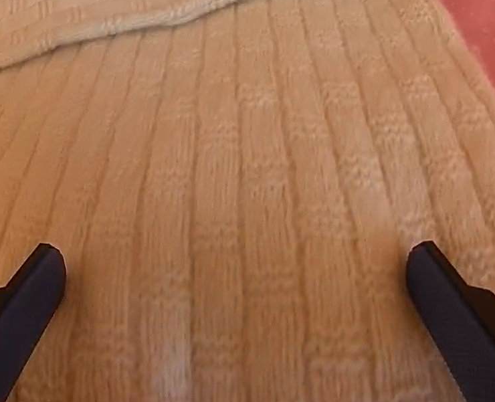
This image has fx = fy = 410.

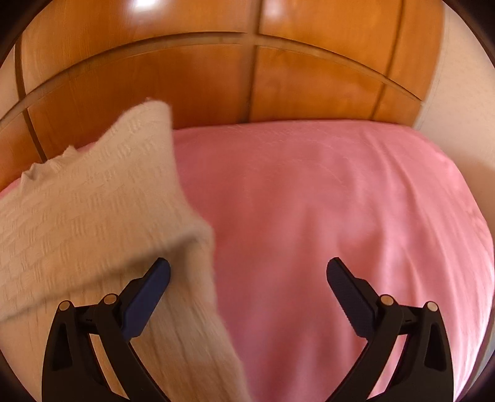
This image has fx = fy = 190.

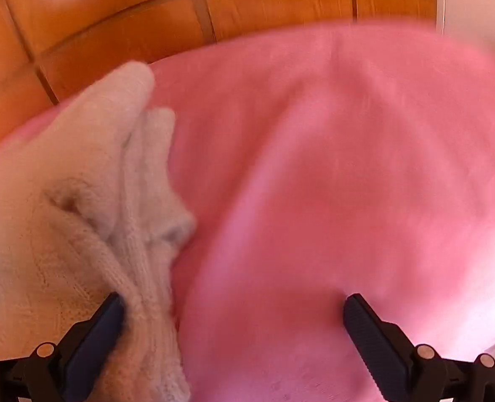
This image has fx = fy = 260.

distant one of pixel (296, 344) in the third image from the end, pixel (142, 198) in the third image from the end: Pixel (142, 198) in the third image from the end.
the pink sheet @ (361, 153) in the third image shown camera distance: 164 mm.
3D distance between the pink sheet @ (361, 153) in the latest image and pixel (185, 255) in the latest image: 131 mm.
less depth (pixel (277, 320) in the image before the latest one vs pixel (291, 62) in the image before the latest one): Pixel (277, 320) in the image before the latest one.
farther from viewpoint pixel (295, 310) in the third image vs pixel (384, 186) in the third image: Pixel (384, 186) in the third image.
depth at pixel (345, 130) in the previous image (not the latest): 299 mm.
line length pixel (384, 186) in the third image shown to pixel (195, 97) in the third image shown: 217 mm.
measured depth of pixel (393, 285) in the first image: 104 mm.
